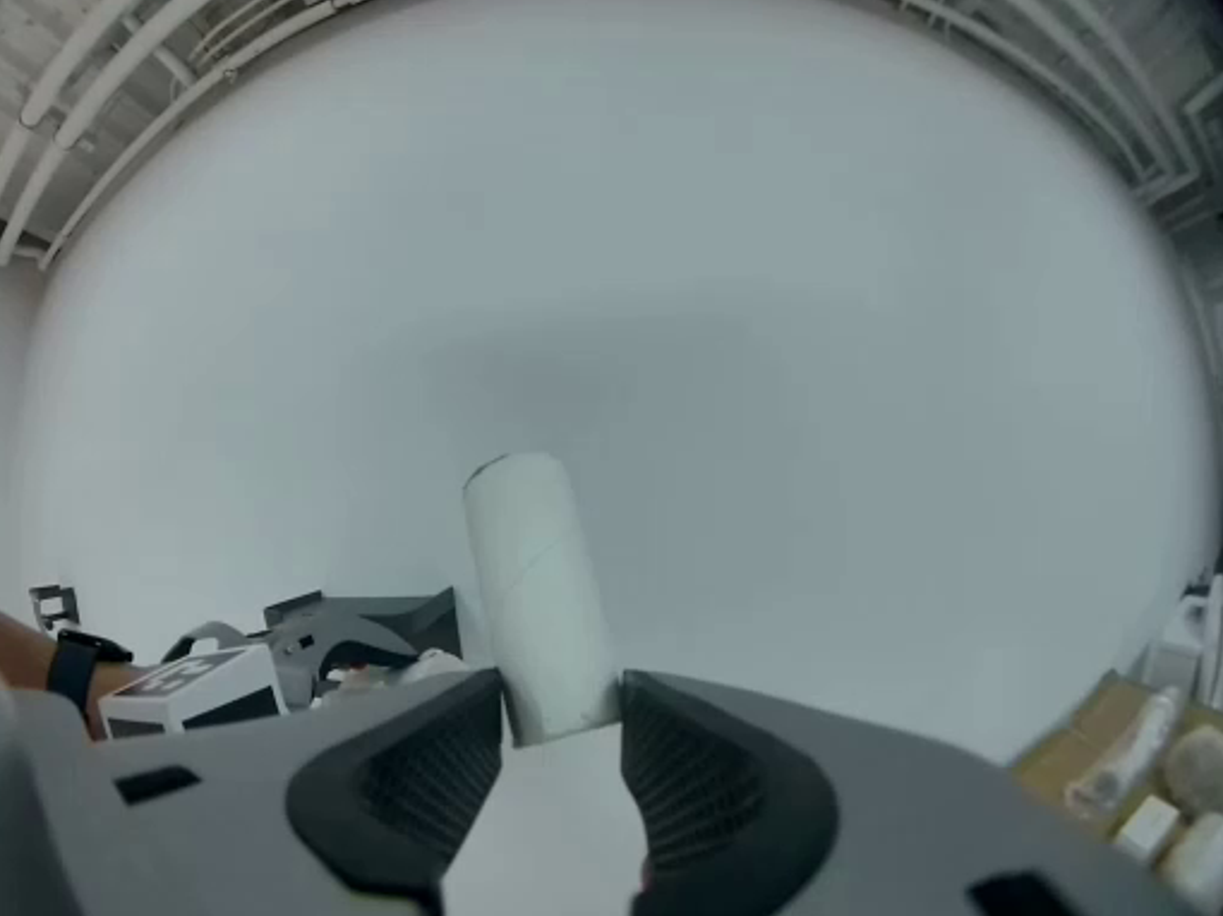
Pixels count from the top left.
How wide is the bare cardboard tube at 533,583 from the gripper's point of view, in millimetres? 38 millimetres
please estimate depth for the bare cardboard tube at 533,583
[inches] 4.4 inches
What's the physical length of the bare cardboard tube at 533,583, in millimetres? 94 millimetres
